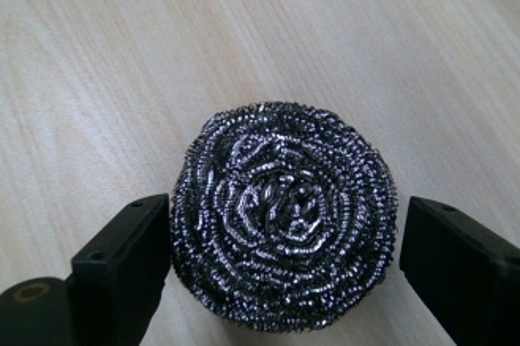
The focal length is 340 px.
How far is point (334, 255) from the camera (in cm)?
8.0
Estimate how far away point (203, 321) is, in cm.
11.6
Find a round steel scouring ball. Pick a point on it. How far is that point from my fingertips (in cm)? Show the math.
Where the fingertips would meet: pixel (279, 209), depth ≈ 11.2 cm
Round steel scouring ball: pixel (283, 210), depth ≈ 7.8 cm
Ahead = object depth − fingertip depth = 7.8 − 11.2 = -3.4 cm
Right of the fingertips ≈ -0.2 cm
Down from the fingertips ≈ -0.2 cm
Straight-line distance = √(ahead² + right² + down²) = √((-3.4)² + (-0.2)² + (-0.2)²) = 3.4 cm
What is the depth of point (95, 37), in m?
0.123
